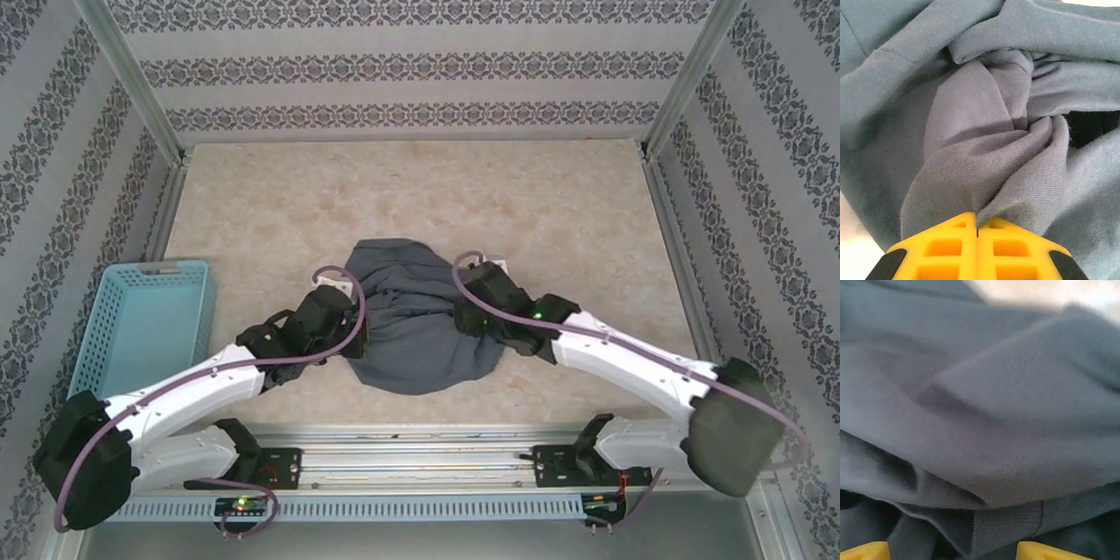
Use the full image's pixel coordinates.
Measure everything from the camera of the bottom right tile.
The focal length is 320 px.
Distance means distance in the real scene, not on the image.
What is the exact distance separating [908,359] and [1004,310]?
0.07m

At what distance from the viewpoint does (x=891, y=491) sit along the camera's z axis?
12.2 centimetres

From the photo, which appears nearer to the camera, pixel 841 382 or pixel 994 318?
pixel 841 382

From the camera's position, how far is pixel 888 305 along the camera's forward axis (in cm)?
21.6

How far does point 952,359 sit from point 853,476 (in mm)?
98

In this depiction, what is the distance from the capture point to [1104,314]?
0.732 feet

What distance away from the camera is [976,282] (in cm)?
23.7

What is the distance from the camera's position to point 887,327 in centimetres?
20.8

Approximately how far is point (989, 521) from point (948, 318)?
0.14 metres

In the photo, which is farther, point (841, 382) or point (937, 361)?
point (937, 361)

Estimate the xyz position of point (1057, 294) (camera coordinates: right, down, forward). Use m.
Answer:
(0.053, -0.087, 0.229)

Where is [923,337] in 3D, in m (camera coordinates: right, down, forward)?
(-0.037, -0.053, 0.205)

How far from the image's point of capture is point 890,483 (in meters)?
0.12

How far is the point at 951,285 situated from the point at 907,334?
5.7cm

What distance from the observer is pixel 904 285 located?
0.762 feet

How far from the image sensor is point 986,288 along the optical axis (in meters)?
0.23

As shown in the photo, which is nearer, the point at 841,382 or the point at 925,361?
the point at 841,382
